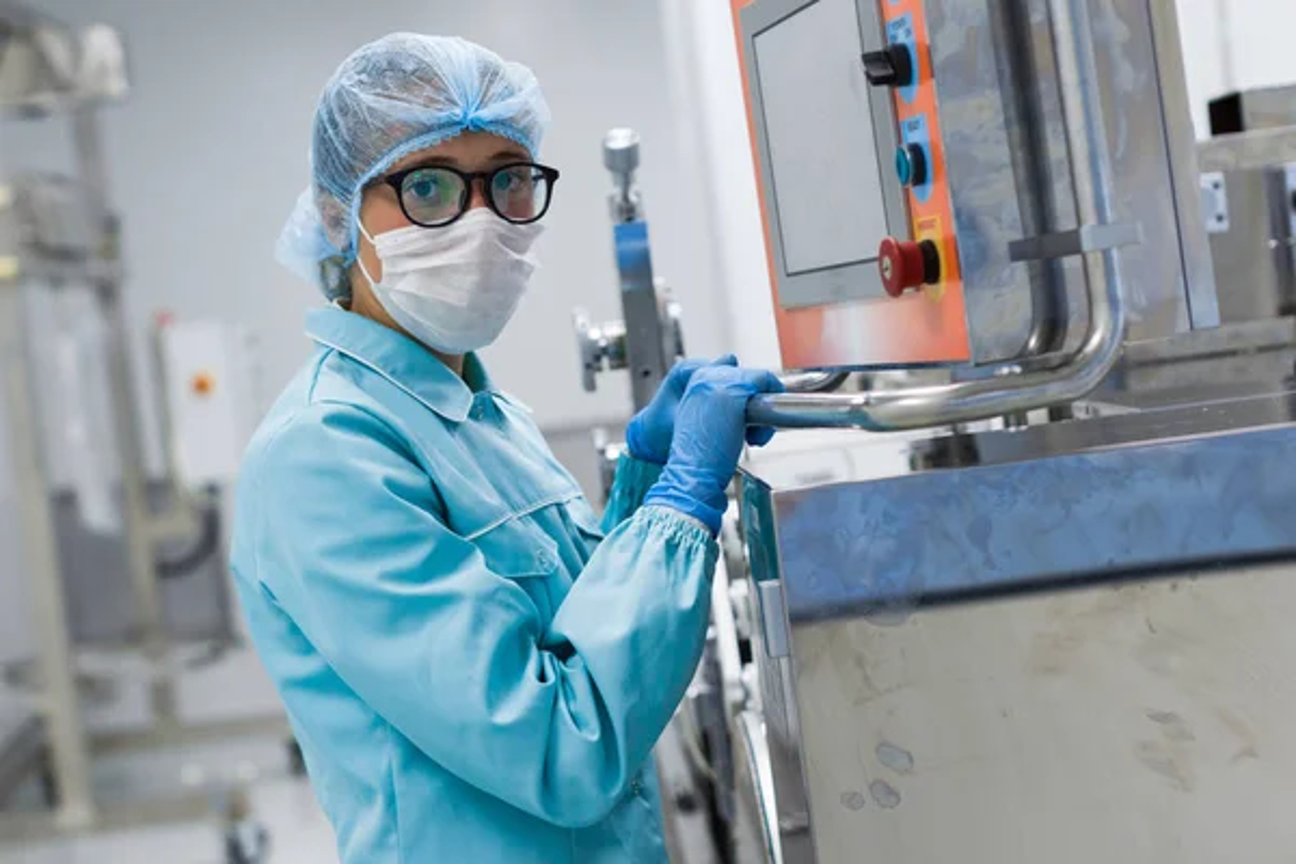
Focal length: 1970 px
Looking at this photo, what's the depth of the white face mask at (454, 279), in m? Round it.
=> The white face mask at (454, 279) sits about 1.66m away.
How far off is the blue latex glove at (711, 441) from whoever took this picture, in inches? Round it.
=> 61in from the camera.
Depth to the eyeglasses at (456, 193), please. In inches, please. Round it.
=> It's 65in away.
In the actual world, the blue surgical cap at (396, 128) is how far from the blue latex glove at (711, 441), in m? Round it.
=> The distance is about 0.38m.
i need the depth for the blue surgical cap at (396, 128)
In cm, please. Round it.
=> Estimated at 164cm.
